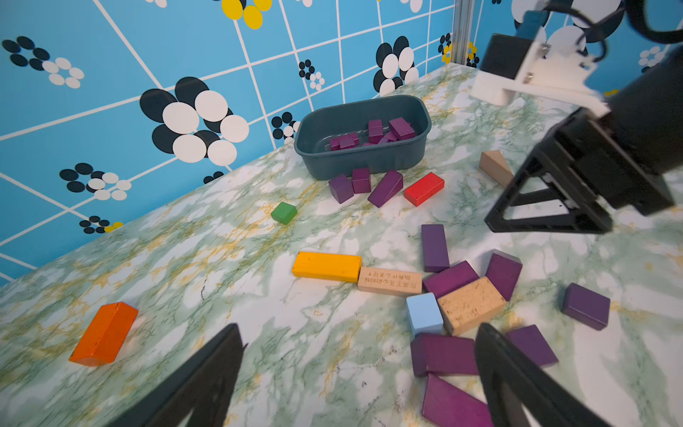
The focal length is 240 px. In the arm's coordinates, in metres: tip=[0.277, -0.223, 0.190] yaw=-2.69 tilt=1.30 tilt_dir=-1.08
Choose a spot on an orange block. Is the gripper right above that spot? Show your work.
Orange block: at (98, 347)
Going straight down, the gripper lands at: (386, 415)
Offset right in the picture ≈ -0.326 m
Offset up in the picture ≈ 0.061 m
Picture right, in the arm's axes = (cos(yaw), sin(yaw)) = (cos(-2.69), sin(-2.69)) = (-0.900, -0.436)
Picture up, in the arm's axes = (-sin(yaw), cos(yaw)) = (0.436, -0.900)
Move = offset right × picture right + offset up × picture up = -0.326 × (-0.900, -0.436) + 0.061 × (0.436, -0.900) = (0.320, 0.087) m
Target = tip + move = (0.277, -0.223) + (0.320, 0.087) = (0.597, -0.136) m
Length of the move = √(0.320² + 0.087²) = 0.332 m
Lined up (within 0.02 m)? 0.332 ≥ 0.02, so no
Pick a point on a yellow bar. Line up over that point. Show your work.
Yellow bar: at (314, 265)
Going straight down, the gripper lands at: (386, 415)
Offset right in the picture ≈ -0.079 m
Offset up in the picture ≈ 0.143 m
Picture right, in the arm's axes = (cos(yaw), sin(yaw)) = (cos(-2.69), sin(-2.69)) = (-0.900, -0.436)
Picture up, in the arm's axes = (-sin(yaw), cos(yaw)) = (0.436, -0.900)
Move = offset right × picture right + offset up × picture up = -0.079 × (-0.900, -0.436) + 0.143 × (0.436, -0.900) = (0.133, -0.094) m
Target = tip + move = (0.277, -0.223) + (0.133, -0.094) = (0.410, -0.317) m
Length of the move = √(0.133² + (-0.094)²) = 0.163 m
Lined up to begin with (within 0.02 m)? 0.163 ≥ 0.02, so no
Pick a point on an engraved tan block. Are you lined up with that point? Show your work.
Engraved tan block: at (475, 303)
Going straight down, the gripper lands at: (386, 415)
Offset right in the picture ≈ 0.100 m
Offset up in the picture ≈ 0.076 m
Picture right, in the arm's axes = (cos(yaw), sin(yaw)) = (cos(-2.69), sin(-2.69)) = (-0.900, -0.436)
Picture up, in the arm's axes = (-sin(yaw), cos(yaw)) = (0.436, -0.900)
Move = offset right × picture right + offset up × picture up = 0.100 × (-0.900, -0.436) + 0.076 × (0.436, -0.900) = (-0.057, -0.112) m
Target = tip + move = (0.277, -0.223) + (-0.057, -0.112) = (0.220, -0.335) m
Length of the move = √((-0.057)² + (-0.112)²) = 0.126 m
Lined up (within 0.02 m)? 0.126 ≥ 0.02, so no
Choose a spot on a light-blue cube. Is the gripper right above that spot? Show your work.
Light-blue cube: at (423, 307)
Going straight down, the gripper lands at: (386, 415)
Offset right in the picture ≈ 0.049 m
Offset up in the picture ≈ 0.075 m
Picture right, in the arm's axes = (cos(yaw), sin(yaw)) = (cos(-2.69), sin(-2.69)) = (-0.900, -0.436)
Picture up, in the arm's axes = (-sin(yaw), cos(yaw)) = (0.436, -0.900)
Move = offset right × picture right + offset up × picture up = 0.049 × (-0.900, -0.436) + 0.075 × (0.436, -0.900) = (-0.011, -0.089) m
Target = tip + move = (0.277, -0.223) + (-0.011, -0.089) = (0.266, -0.312) m
Length of the move = √((-0.011)² + (-0.089)²) = 0.090 m
Lined up (within 0.02 m)? 0.090 ≥ 0.02, so no
